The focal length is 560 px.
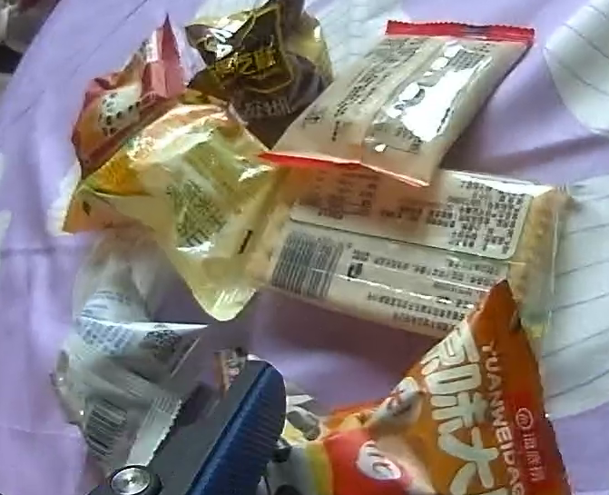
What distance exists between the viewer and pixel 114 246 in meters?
0.285

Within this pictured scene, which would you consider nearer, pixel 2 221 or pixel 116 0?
pixel 2 221

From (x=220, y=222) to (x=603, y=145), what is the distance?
0.459ft

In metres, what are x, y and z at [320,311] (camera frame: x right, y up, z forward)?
(0.005, -0.022, 0.193)

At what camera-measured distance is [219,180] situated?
212mm

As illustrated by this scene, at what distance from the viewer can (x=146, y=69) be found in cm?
25.9

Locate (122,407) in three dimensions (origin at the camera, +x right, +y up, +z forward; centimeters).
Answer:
(-6.8, -5.6, 18.8)

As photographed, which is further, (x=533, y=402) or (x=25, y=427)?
(x=25, y=427)

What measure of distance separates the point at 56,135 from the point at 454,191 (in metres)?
0.323

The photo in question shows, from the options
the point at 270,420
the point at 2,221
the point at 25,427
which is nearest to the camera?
the point at 270,420

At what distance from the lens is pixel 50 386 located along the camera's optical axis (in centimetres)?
27.0

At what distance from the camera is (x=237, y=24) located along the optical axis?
232 millimetres

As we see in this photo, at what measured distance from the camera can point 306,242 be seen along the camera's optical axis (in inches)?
7.44

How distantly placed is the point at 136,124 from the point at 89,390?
12.1 cm

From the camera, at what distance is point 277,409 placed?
10.8cm

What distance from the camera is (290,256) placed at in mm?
191

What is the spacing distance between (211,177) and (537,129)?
0.397 feet

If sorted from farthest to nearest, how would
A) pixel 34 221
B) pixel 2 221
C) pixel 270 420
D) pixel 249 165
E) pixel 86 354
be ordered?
pixel 2 221 → pixel 34 221 → pixel 249 165 → pixel 86 354 → pixel 270 420

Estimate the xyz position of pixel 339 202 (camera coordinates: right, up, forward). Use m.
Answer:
(0.012, 0.015, 0.188)

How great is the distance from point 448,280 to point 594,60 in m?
0.098

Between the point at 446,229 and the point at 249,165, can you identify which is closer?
the point at 446,229

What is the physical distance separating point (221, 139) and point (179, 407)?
10.1 centimetres

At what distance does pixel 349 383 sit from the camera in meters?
0.175
